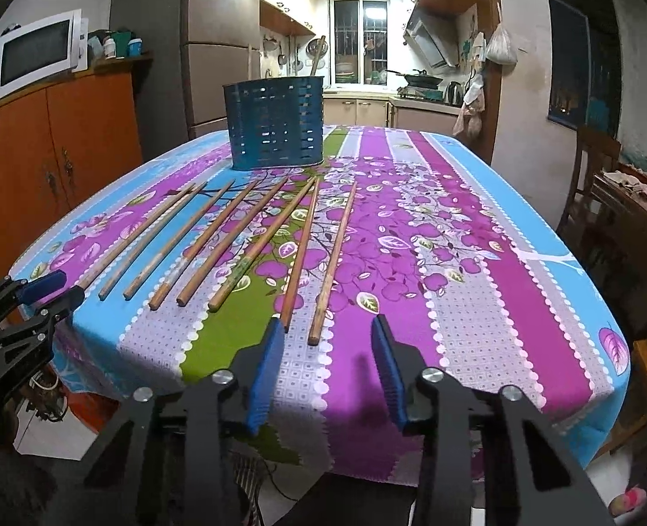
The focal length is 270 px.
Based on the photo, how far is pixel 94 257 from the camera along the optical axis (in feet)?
0.728

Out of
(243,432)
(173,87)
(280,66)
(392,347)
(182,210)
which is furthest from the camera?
(280,66)

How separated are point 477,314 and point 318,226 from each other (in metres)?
0.157

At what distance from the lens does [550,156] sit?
1.152 metres

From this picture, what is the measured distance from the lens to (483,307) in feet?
0.531

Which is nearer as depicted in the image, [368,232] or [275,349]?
[275,349]

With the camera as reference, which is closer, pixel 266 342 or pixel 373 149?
pixel 266 342

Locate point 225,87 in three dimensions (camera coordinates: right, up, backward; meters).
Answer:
(-0.147, 0.260, -0.326)

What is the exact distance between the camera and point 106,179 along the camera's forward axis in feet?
2.453

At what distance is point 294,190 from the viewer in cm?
32.2

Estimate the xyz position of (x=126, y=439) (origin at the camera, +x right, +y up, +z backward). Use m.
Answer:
(-0.055, -0.049, -0.049)

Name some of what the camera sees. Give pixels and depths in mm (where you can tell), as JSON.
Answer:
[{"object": "orange cabinet", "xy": [55, 143]}, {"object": "wooden chair", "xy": [599, 142]}, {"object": "microwave", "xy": [38, 54]}, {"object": "blue perforated holder", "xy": [278, 126], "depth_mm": 357}]

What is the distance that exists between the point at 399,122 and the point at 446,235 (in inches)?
63.64

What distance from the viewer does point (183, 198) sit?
32.5 cm

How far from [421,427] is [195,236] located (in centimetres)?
24.7

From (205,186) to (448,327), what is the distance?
35.4 centimetres

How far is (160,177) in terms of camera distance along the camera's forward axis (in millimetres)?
421

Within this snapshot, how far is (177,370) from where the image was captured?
129mm
